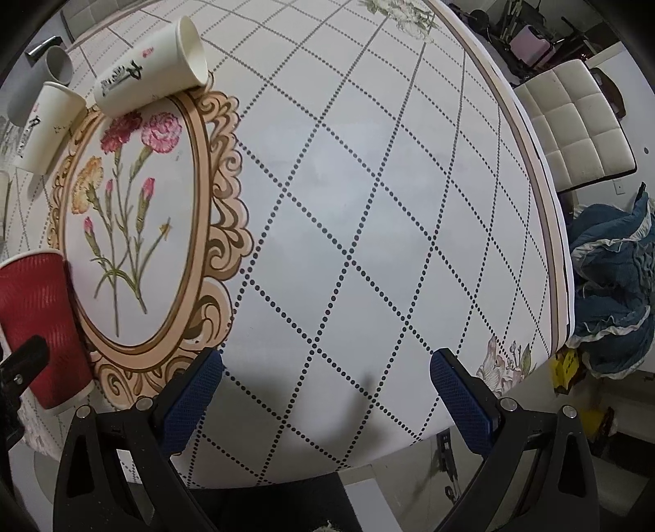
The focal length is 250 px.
In three-dimensional space, how far apart are pixel (451, 281) and pixel (316, 72) (centimeters)? A rough figure will do. -> That's roughly 21 cm.
Estimate the real-world distance between pixel (312, 95) and pixel (414, 290). I need it in centimeters. A rough figure will do. -> It's about 17 cm.
Judging from the image, how far is pixel (240, 75) from pixel (289, 121) (centimeters)? A rough figure will do. -> Somewhere around 7 cm.
How far away does pixel (289, 121) sit from the point where this was shot (centimeters)? A rough figure will do. -> It's about 16 cm away.
Find the distance between pixel (312, 95) and the camera. I need it in centimeters. A rough figure will do. -> The depth is 17 cm.
